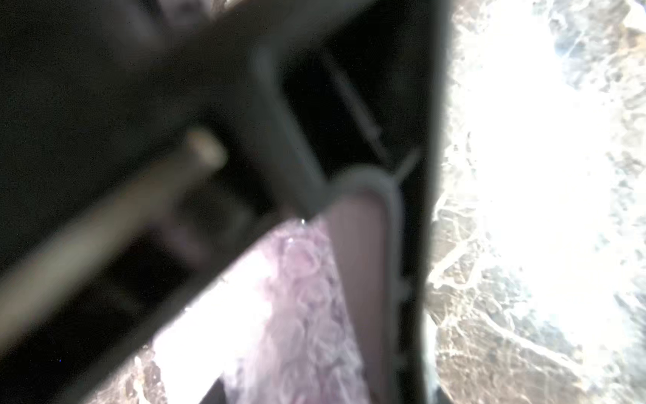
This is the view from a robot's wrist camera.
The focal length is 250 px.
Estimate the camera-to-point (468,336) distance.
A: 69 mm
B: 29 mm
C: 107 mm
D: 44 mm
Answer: C
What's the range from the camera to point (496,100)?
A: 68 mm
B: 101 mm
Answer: B
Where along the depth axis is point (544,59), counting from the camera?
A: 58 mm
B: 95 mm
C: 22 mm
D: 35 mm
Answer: B
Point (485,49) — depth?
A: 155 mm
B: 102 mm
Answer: B
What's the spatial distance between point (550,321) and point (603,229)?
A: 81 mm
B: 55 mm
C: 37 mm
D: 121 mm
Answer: C
